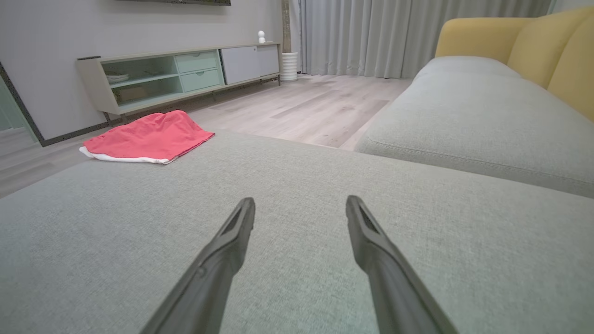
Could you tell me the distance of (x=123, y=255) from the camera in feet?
0.692

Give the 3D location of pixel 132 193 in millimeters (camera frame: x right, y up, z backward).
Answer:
(-216, -11, -297)

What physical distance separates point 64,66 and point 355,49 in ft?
11.111

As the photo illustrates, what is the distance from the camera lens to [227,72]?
2.325 metres

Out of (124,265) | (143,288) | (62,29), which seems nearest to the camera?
(143,288)

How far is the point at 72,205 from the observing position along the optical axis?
289 mm

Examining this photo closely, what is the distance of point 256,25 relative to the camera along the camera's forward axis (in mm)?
2875

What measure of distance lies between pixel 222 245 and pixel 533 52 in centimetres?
209.5

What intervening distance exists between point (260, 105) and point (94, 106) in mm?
1356

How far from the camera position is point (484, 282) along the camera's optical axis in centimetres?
16.1

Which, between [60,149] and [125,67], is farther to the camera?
[125,67]

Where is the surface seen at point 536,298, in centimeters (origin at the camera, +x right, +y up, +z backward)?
(16.6, -7.8, -14.8)

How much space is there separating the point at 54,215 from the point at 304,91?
2.765 meters

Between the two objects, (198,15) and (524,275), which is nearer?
(524,275)

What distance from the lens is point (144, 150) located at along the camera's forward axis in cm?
41.7

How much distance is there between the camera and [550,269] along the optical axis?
0.545ft

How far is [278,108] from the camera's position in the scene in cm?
212.1

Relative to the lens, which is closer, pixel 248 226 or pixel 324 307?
pixel 248 226

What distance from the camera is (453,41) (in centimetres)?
214.9

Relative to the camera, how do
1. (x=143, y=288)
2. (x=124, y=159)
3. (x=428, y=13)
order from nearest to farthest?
(x=143, y=288) → (x=124, y=159) → (x=428, y=13)

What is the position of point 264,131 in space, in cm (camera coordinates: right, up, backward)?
(-22.9, 38.8, -162.3)

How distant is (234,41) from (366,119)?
6.537 feet

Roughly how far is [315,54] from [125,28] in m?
2.738
